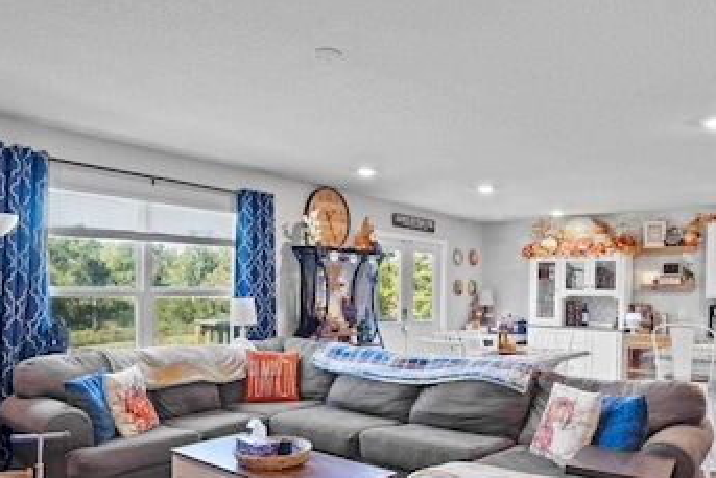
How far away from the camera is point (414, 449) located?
11.4 feet

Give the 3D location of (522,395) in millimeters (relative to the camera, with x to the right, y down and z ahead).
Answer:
(1002, 951, 3655)

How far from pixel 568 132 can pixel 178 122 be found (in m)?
2.45

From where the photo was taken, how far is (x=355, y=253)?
5987 mm

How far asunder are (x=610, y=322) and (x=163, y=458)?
6.07 meters

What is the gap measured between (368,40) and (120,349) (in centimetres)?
278

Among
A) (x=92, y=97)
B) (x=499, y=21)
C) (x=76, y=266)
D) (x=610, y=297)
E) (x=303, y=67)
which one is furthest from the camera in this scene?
(x=610, y=297)

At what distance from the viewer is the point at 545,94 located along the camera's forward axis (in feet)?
10.6

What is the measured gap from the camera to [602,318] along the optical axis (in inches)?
307

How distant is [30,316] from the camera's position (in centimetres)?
388

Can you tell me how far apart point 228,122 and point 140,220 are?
4.26 feet

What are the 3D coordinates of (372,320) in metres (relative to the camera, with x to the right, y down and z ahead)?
(0.16, 0.83, 6.18)

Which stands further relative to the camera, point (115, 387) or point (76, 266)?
point (76, 266)

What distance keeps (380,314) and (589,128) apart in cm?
401

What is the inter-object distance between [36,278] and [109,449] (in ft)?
4.28

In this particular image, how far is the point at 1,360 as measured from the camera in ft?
12.3

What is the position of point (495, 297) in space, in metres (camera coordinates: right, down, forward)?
(2.00, 0.86, 8.84)

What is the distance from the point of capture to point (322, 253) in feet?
18.7

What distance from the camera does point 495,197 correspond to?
21.6 ft

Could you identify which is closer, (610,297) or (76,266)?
(76,266)

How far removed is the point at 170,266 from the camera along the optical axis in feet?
16.0

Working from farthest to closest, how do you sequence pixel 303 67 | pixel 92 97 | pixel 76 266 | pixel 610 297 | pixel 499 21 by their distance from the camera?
pixel 610 297 > pixel 76 266 > pixel 92 97 > pixel 303 67 > pixel 499 21

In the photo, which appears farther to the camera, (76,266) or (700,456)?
(76,266)
